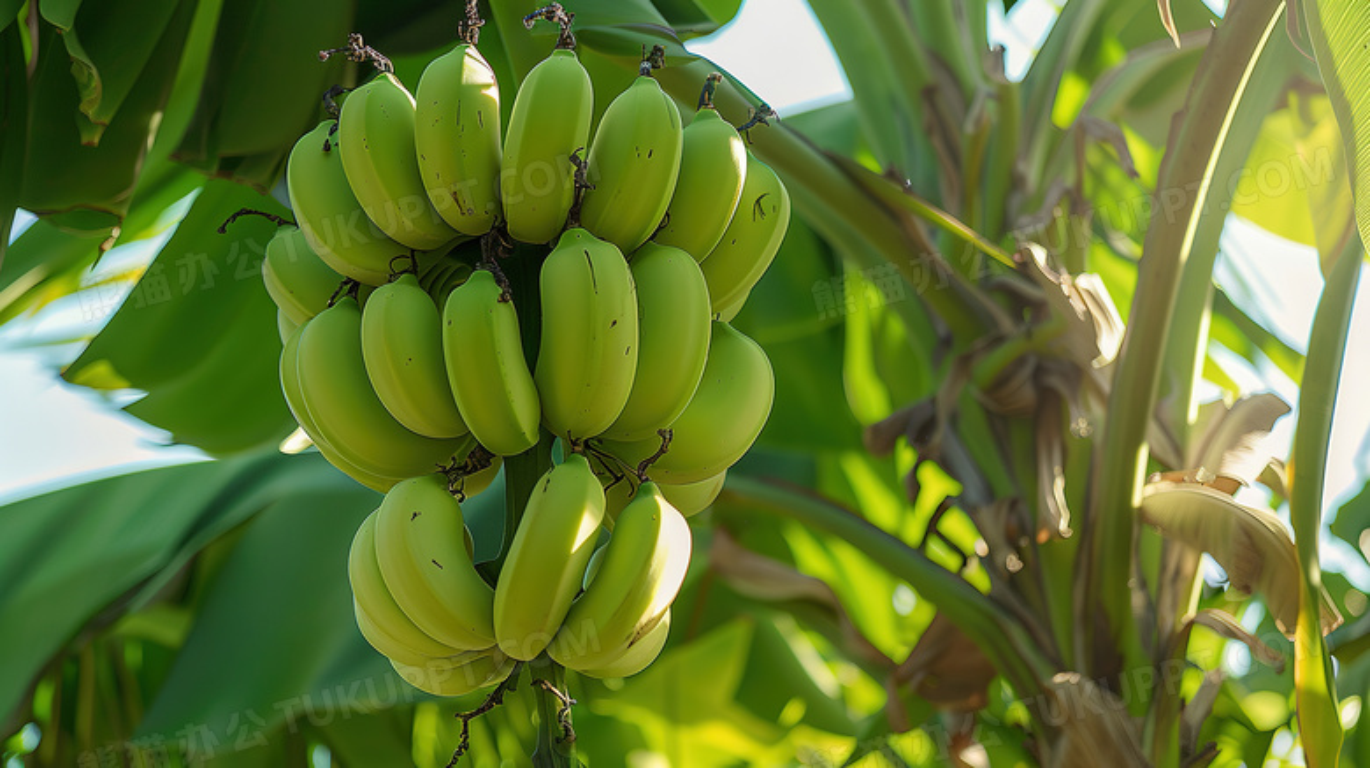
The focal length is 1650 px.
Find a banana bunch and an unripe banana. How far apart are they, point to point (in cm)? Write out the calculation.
Banana bunch: at (526, 348), depth ≈ 108.3 cm
Unripe banana: at (585, 336), depth ≈ 103.6 cm
Difference across the image ≈ 4.3 cm
Depth difference = 108.3 − 103.6 = 4.7 cm
Total distance = √(difference across the image² + depth difference²) = √(4.3² + 4.7²) = 6.4 cm
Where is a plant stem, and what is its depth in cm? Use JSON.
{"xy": [910, 572], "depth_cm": 146.9}
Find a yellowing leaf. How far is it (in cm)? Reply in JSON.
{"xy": [1235, 545], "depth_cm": 135.0}
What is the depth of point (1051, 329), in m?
1.432
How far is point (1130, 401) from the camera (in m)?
1.412
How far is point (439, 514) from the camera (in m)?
1.043
